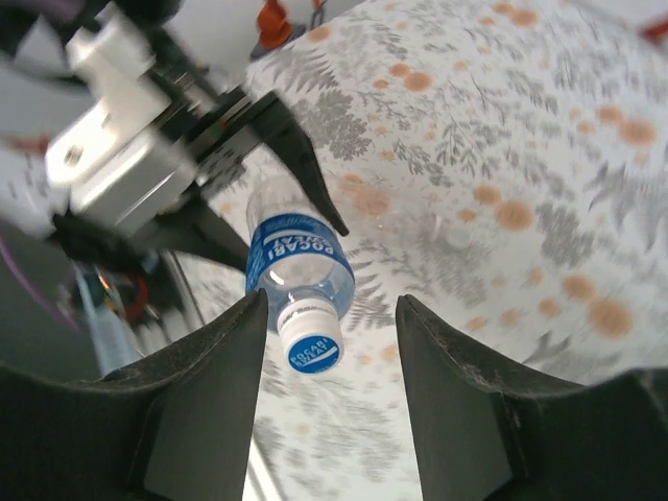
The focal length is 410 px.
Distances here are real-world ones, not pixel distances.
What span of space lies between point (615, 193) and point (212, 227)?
1.511ft

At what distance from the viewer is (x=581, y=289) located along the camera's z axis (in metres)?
0.433

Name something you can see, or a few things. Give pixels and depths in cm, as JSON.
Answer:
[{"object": "whitish cap", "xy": [313, 340], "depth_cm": 18.7}]

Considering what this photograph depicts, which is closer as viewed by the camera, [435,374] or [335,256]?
[435,374]

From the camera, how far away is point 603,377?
1.285 ft

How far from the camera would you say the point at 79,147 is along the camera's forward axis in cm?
15.2

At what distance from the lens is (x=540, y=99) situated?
558 mm

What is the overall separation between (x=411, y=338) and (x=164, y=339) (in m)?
0.453

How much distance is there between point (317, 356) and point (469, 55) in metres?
0.588

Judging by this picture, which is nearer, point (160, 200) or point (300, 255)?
point (160, 200)

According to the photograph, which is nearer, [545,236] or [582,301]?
[582,301]

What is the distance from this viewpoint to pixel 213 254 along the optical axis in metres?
0.257

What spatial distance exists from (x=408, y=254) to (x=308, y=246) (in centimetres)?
28.7

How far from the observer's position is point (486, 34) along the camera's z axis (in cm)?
63.4

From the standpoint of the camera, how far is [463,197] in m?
0.510

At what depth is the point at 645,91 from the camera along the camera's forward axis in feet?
1.748

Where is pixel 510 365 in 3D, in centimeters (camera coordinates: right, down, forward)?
(3.5, 2.4, 8.2)

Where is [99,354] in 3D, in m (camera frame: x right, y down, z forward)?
(-0.293, 0.131, 0.504)
